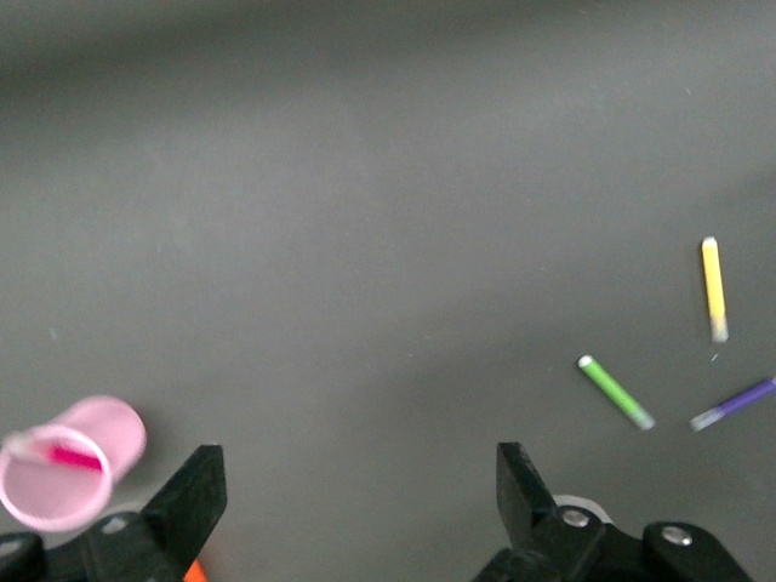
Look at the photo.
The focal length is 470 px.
Relative to the jaws, the side-to-side position of the pink cup is 31.3 cm to the left.
